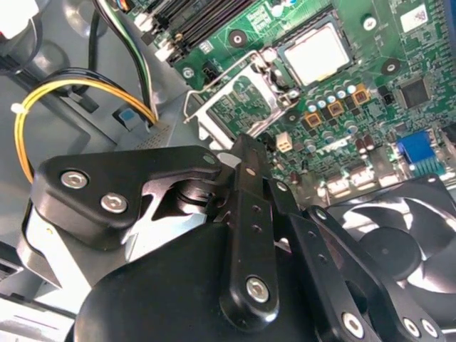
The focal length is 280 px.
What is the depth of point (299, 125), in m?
0.231
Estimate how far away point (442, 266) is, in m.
0.160
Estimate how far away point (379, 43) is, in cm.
18.0
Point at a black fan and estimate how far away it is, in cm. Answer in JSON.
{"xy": [407, 228], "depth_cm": 18.2}
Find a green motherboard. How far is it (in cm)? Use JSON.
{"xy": [370, 107], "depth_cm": 21.3}
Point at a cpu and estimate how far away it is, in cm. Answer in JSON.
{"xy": [316, 56], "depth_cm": 18.3}
